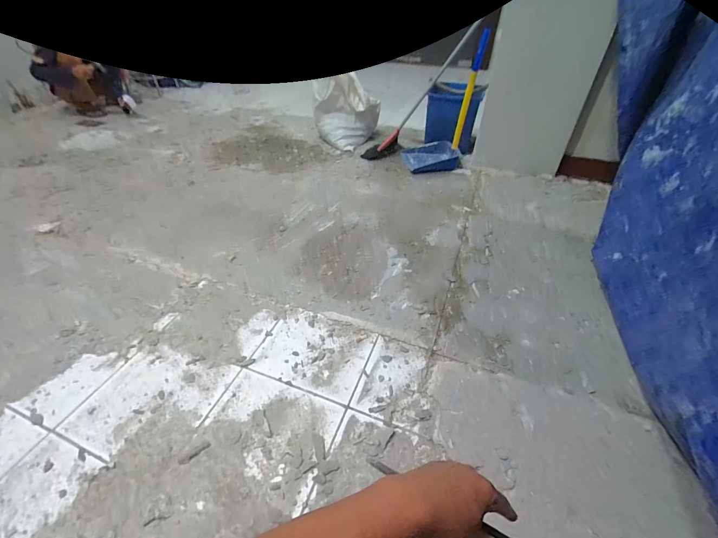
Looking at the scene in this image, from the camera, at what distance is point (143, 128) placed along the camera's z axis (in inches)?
86.94

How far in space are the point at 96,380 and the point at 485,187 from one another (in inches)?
64.53

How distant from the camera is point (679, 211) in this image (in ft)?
2.96

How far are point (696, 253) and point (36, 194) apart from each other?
249.5 cm

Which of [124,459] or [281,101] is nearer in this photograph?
[124,459]

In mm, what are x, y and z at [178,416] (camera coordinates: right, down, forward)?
(-426, 348, 782)

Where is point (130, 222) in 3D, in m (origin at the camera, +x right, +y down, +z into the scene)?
(-0.949, -0.193, 1.381)

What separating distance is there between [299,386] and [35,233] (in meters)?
1.31

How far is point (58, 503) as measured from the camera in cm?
65.1

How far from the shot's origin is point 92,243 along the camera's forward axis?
4.205 feet

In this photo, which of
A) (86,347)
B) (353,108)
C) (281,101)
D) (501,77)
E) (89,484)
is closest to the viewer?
(89,484)

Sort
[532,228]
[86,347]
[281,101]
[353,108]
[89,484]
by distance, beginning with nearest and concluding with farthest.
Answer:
[89,484] < [86,347] < [532,228] < [353,108] < [281,101]

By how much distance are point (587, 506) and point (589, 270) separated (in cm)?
76.3

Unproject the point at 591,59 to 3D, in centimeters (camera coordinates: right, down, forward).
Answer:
(90.4, -81.4, 128.7)

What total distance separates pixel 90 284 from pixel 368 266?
3.049ft

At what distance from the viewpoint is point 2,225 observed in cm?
135.9

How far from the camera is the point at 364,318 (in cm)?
100.9

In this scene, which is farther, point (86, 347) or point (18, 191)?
point (18, 191)

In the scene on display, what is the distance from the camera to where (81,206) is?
4.924 ft

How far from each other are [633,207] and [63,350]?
173.8 cm

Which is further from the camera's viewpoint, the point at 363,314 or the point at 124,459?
the point at 363,314

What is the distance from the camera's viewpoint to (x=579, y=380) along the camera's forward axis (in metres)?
0.83

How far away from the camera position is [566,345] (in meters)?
0.92
